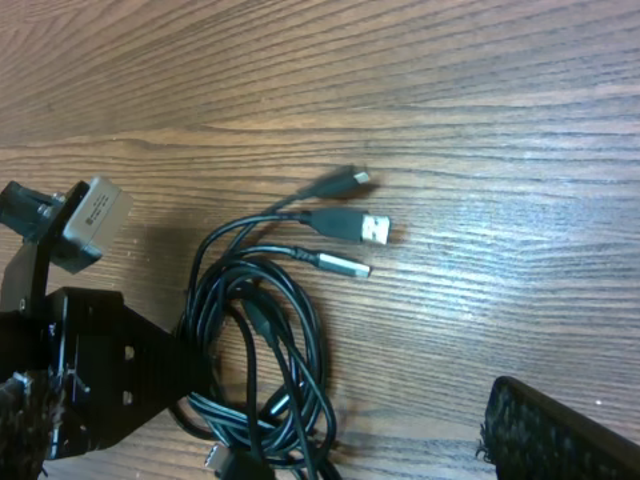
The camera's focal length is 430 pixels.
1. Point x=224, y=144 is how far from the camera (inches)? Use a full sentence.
Point x=224, y=144 sits 11.3 in from the camera.
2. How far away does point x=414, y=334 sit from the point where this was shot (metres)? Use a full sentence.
Along the camera's viewing axis, point x=414, y=334 is 0.227 m out.
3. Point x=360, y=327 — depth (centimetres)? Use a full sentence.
Seen from the camera, point x=360, y=327 lies at a depth of 23.8 cm.
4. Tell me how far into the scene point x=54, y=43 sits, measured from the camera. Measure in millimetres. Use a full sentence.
The estimated depth of point x=54, y=43 from the camera is 372 mm.
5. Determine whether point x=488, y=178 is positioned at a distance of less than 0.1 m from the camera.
Nope.
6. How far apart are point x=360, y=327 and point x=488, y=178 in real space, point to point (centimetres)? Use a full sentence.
The distance from point x=360, y=327 to point x=488, y=178 is 10.1 cm.
